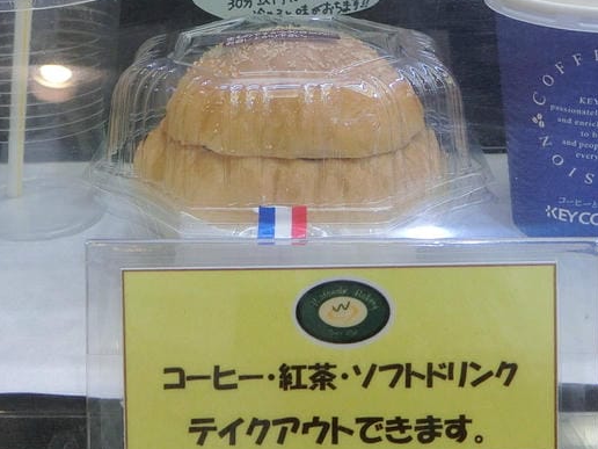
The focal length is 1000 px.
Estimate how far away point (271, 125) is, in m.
0.352
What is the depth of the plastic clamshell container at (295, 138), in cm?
38.7
